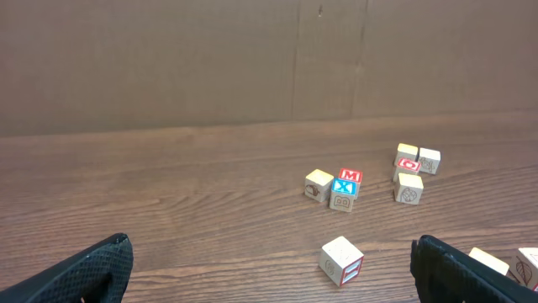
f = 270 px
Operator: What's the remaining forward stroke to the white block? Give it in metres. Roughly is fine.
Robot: 0.12 m
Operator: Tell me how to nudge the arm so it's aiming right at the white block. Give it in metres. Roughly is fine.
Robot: Right by 0.07 m; down by 0.14 m
